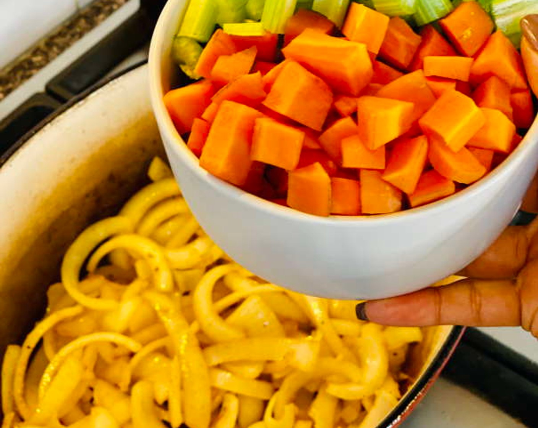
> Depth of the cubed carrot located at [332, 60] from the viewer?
33cm
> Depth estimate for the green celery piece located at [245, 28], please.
35cm
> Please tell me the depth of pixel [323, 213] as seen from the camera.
32cm
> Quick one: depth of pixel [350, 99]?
33cm
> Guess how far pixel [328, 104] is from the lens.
33cm
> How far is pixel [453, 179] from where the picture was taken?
32cm
